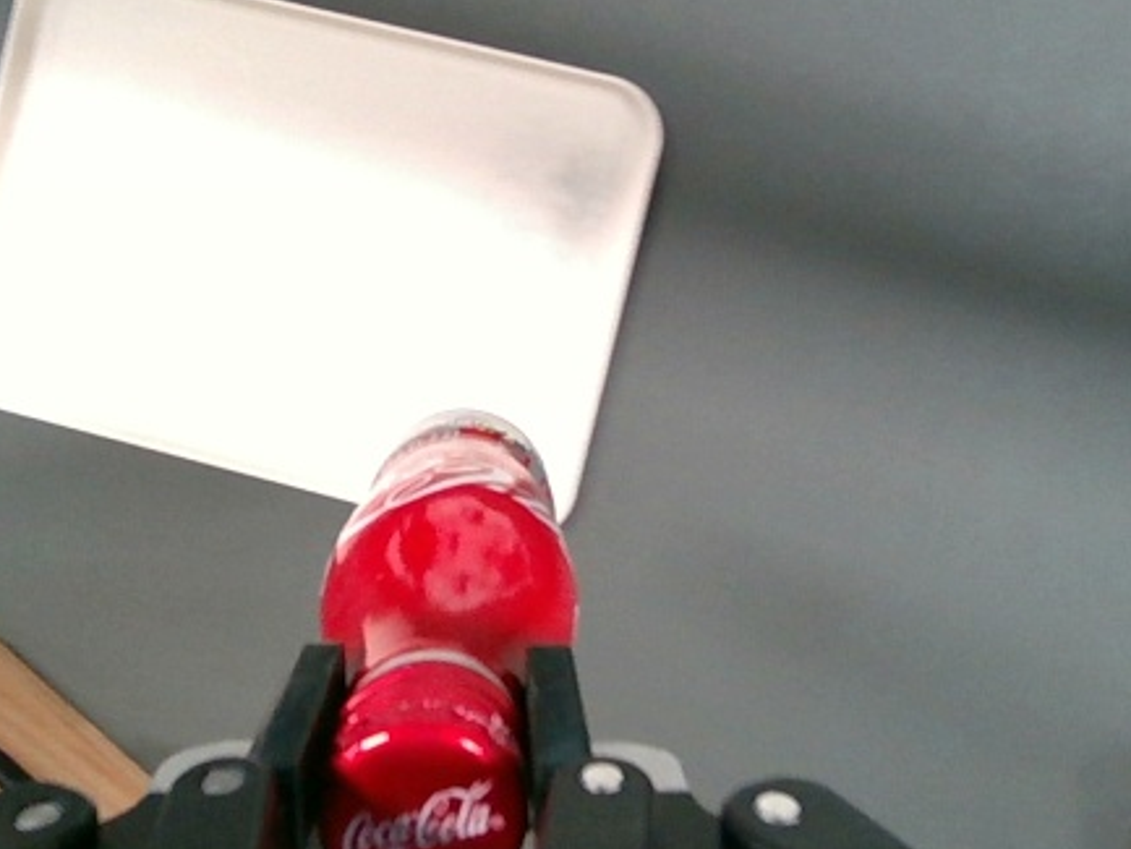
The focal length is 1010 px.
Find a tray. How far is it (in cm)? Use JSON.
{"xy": [288, 223], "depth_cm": 57.8}
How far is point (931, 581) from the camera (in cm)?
56.3
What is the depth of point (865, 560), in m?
0.565
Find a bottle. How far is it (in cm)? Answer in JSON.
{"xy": [445, 565], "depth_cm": 16.0}
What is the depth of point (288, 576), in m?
0.585
